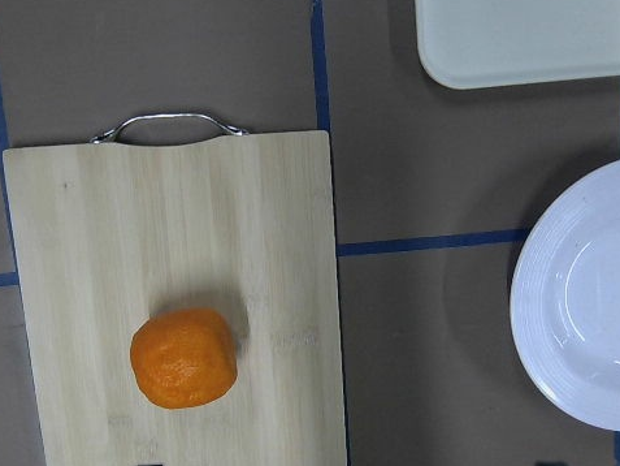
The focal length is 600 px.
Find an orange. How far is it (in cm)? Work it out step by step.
Position in the image: (182, 352)
Endpoints: (134, 371), (234, 346)
Span in the image = √((234 - 134)² + (371 - 346)²) = 103 px
True span ≈ 7.1 cm
Depth = focal length · true span / span in the image = 600 · 7.1 / 103 = 41.4 cm
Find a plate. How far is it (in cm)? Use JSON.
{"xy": [610, 300], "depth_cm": 49.1}
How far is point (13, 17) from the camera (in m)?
0.436
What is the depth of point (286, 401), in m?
0.491
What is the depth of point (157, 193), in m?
0.457
